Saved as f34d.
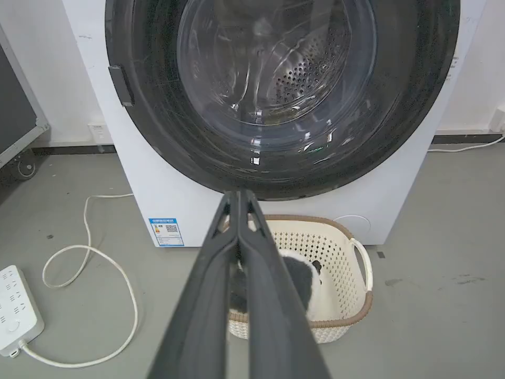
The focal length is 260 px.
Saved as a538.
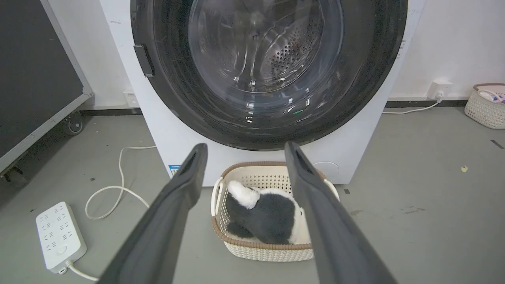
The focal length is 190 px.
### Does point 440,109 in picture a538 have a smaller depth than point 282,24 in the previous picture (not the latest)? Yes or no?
no

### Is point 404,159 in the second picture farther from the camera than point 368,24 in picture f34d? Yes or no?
yes

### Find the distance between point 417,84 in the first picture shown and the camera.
approximately 37.4 centimeters

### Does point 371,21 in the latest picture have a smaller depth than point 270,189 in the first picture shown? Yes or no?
yes

